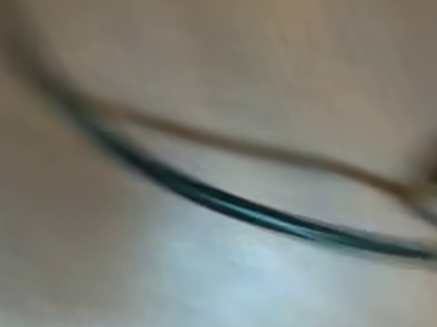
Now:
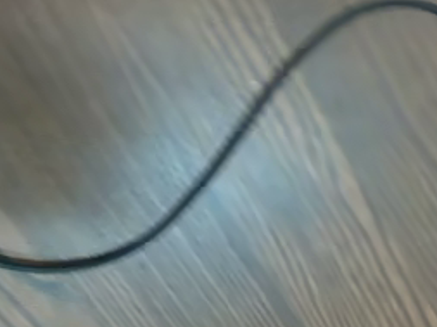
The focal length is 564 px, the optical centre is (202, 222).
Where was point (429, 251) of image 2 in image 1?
out of view
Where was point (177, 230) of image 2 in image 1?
out of view
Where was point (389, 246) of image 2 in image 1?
out of view
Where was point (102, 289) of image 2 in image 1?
out of view
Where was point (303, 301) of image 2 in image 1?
out of view
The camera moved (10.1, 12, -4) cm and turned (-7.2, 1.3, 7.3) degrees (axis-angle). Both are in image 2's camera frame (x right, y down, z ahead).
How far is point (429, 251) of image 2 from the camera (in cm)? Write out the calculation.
Same point in image 1: out of view, so can't triangulate
Estimated depth ≈ 33.6 cm
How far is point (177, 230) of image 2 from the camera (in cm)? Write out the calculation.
Same point in image 1: out of view, so can't triangulate
Estimated depth ≈ 29.2 cm
